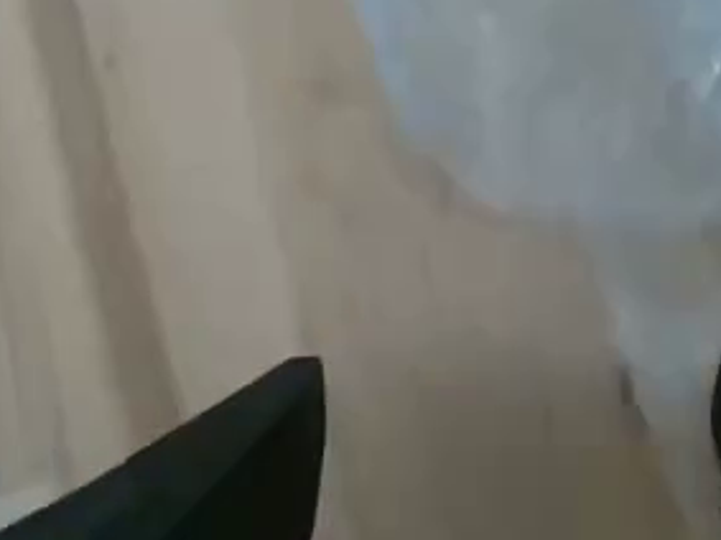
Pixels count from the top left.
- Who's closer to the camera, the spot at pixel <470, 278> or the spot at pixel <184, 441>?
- the spot at pixel <184, 441>
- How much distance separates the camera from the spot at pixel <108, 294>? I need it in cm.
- roughly 14.0 centimeters
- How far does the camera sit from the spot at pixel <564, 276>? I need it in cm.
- roughly 11.9 centimeters
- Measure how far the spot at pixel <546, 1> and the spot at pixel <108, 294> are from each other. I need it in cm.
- roughly 8.5 centimeters
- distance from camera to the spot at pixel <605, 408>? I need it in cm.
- roughly 11.3 centimeters
